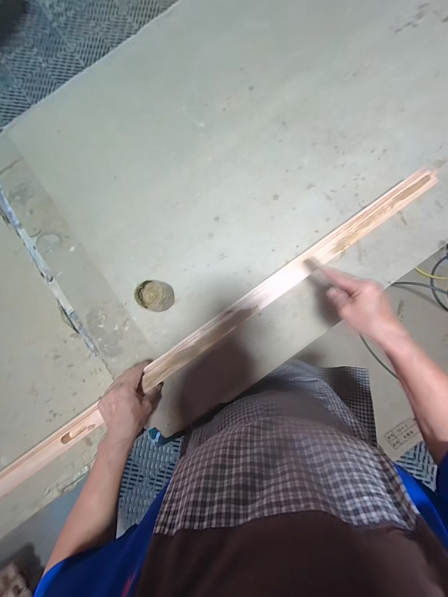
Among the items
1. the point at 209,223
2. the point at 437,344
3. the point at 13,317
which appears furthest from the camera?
the point at 437,344

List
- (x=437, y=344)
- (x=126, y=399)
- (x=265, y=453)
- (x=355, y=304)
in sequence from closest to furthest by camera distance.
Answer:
(x=265, y=453), (x=355, y=304), (x=126, y=399), (x=437, y=344)

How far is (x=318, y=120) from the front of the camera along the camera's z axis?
0.518 m

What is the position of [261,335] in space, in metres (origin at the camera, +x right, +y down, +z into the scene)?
(0.078, 0.079, 0.485)

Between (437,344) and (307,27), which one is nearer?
(307,27)

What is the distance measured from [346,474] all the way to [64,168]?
0.760 metres

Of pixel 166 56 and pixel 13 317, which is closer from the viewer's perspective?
pixel 166 56

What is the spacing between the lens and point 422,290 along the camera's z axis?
1.198m

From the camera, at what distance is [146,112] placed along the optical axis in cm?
55.9

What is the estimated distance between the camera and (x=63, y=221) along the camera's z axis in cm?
54.2

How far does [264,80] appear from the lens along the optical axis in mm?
530

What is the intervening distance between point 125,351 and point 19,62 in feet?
7.909

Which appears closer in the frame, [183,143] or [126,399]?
[126,399]

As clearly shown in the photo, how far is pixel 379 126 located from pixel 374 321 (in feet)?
1.549

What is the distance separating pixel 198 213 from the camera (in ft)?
1.701

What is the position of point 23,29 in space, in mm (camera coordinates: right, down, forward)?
(-1409, -1890, 1612)

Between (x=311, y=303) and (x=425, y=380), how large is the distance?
0.227 metres

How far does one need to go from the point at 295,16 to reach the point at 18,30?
230.1 centimetres

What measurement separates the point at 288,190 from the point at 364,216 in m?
0.166

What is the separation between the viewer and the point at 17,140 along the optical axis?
588mm

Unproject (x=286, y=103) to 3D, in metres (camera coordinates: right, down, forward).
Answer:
(0.143, -0.445, 0.524)

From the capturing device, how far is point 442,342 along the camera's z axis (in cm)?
118.8

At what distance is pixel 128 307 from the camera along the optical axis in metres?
0.510
